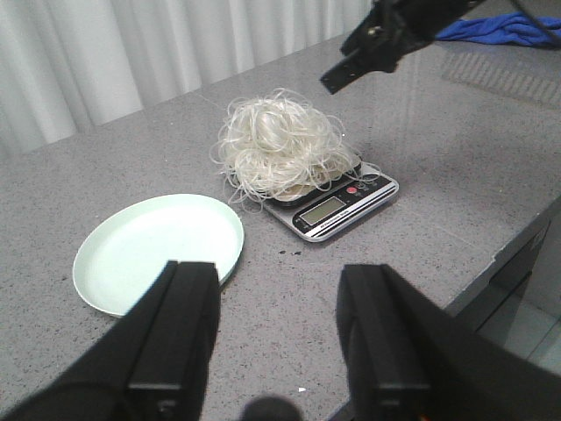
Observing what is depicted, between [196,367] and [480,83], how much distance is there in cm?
80.9

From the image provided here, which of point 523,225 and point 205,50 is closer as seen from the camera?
point 523,225

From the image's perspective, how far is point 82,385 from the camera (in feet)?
0.23

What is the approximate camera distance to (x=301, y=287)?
0.43 metres

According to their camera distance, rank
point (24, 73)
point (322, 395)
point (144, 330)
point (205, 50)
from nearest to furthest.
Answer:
point (144, 330), point (322, 395), point (24, 73), point (205, 50)

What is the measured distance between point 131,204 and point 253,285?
23.0 centimetres

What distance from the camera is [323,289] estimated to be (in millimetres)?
429

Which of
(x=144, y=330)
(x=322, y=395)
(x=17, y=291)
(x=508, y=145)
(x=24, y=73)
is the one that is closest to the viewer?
(x=144, y=330)

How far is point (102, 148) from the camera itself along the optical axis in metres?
0.70

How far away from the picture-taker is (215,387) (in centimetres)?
35.9

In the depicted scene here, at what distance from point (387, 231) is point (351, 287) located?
39.6 centimetres

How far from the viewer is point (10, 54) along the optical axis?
2.122 feet

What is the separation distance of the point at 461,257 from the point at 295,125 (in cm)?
22.8

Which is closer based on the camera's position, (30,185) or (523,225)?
(523,225)

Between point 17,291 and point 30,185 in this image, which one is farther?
point 30,185

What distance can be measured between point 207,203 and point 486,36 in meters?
0.75

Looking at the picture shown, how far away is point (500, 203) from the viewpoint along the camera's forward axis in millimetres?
510

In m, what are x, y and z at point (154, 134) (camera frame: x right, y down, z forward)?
(-0.213, -0.095, 0.727)

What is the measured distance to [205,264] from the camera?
0.363 feet

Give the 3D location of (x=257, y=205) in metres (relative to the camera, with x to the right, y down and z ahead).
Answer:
(-0.030, 0.018, 0.544)

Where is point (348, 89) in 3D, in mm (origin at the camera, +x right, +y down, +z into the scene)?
(125, -190, 803)

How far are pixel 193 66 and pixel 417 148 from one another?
0.47 m

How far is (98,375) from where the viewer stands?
73 mm
